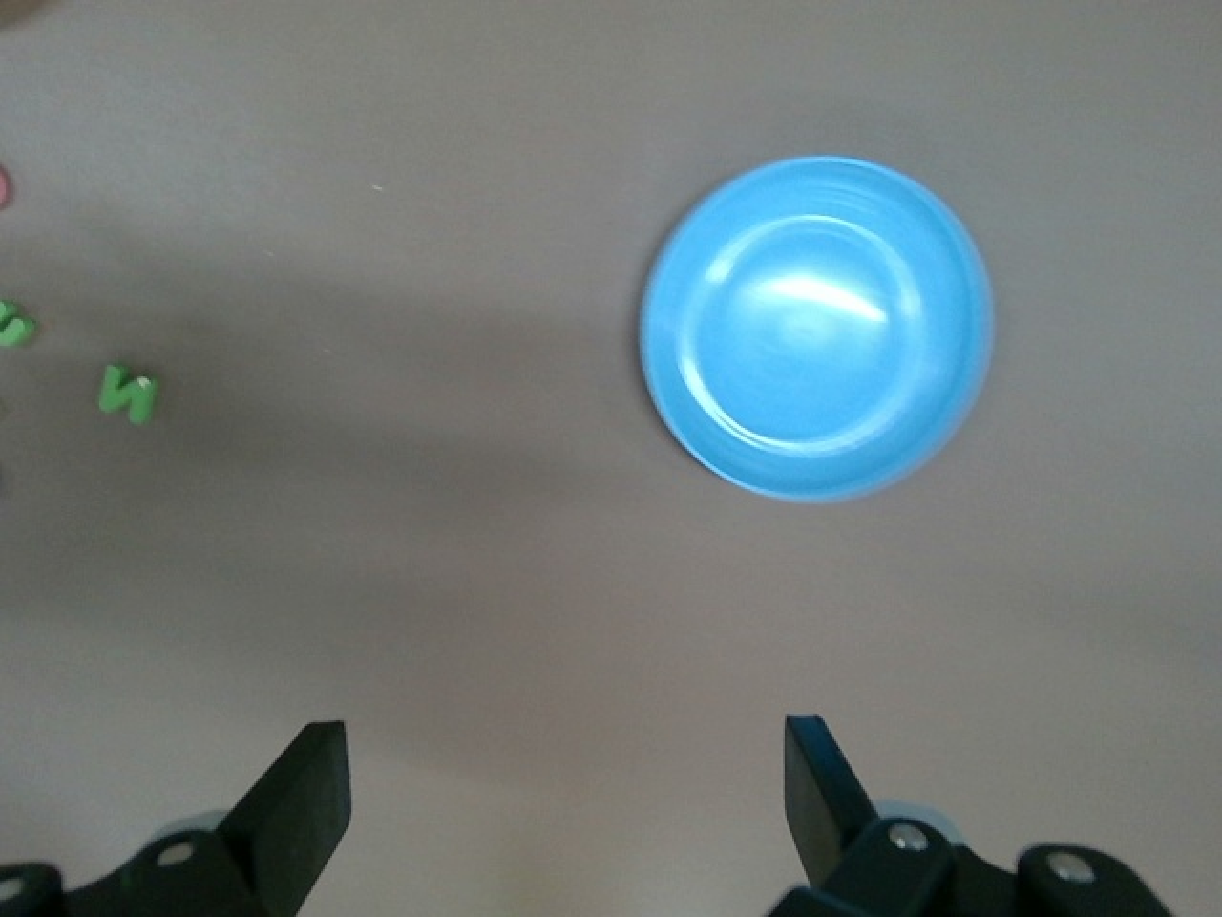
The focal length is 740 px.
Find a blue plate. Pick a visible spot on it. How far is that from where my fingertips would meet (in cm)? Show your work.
Where the fingertips would meet: pixel (566, 730), depth ≈ 16.4 cm
Blue plate: pixel (816, 319), depth ≈ 44.4 cm
Forward = object depth − fingertip depth = 44.4 − 16.4 = 28.0 cm
Right of the fingertips ≈ 13.2 cm
Down from the fingertips ≈ -14.5 cm
Distance = √(forward² + right² + down²) = √(28.0² + 13.2² + (-14.5)²) = 34.2 cm
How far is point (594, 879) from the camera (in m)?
0.548
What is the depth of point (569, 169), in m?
0.438
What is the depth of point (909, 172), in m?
0.429
